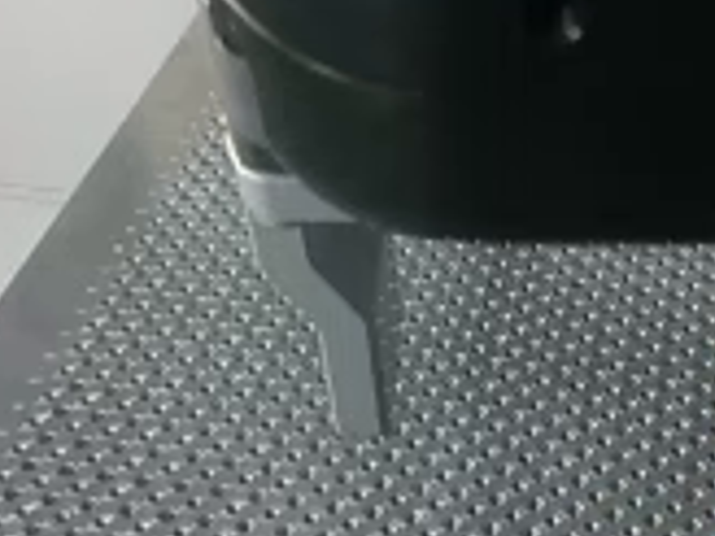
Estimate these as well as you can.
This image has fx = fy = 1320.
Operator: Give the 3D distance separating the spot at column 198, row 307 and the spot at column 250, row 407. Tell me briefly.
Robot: ~9.3 cm
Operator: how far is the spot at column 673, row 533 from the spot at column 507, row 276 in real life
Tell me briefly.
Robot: Best guess: 21.7 cm.
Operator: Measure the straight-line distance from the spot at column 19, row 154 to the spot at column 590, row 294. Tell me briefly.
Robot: About 138.3 cm.
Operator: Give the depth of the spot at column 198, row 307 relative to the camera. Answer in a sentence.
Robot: The depth is 79.7 cm.
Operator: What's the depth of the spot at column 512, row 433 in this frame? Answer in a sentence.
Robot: The depth is 70.2 cm.
